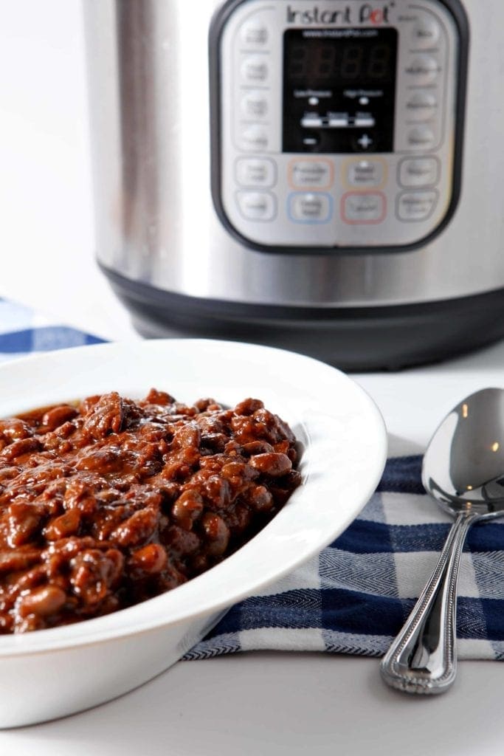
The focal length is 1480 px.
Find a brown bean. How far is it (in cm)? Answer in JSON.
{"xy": [41, 601], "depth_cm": 49.3}
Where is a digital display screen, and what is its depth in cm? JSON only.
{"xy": [339, 90], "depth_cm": 69.4}
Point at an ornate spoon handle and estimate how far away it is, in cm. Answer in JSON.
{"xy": [430, 625], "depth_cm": 54.5}
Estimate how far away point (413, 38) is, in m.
0.684
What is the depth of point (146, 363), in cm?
65.9
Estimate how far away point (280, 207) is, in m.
0.717
